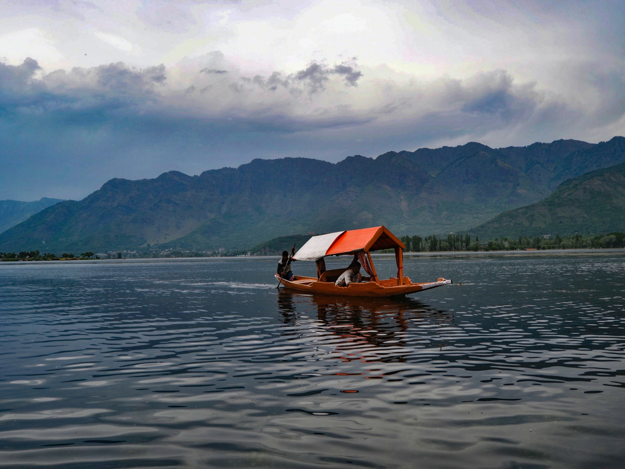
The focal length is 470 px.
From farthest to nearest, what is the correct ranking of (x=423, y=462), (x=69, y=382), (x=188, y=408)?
(x=69, y=382) → (x=188, y=408) → (x=423, y=462)

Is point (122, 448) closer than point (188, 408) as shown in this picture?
Yes

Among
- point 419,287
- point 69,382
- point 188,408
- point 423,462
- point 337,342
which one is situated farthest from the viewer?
point 419,287

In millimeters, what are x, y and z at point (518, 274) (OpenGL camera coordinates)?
(32276, -6350, -73050)

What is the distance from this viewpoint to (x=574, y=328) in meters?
24.1

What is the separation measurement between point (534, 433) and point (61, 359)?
58.7 ft

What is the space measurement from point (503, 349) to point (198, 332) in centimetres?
1562

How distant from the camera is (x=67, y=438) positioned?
10585 mm

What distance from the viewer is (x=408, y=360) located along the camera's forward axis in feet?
57.2

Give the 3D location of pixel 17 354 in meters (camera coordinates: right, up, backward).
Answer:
(-12.86, -5.25, -20.86)

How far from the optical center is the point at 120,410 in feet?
40.8

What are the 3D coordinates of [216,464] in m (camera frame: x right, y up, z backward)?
(-1.82, -4.40, -9.04)

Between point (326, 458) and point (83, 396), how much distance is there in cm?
840

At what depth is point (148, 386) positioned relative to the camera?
14765 mm

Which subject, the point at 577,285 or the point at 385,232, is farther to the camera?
the point at 577,285

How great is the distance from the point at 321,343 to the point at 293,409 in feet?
31.6

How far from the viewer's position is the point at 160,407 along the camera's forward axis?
1262cm

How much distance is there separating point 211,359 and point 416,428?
1038cm

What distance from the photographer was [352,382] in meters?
14.5

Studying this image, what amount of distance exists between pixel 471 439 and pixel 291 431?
3.85 meters

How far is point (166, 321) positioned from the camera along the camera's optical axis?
102ft

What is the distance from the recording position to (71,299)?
49.1m
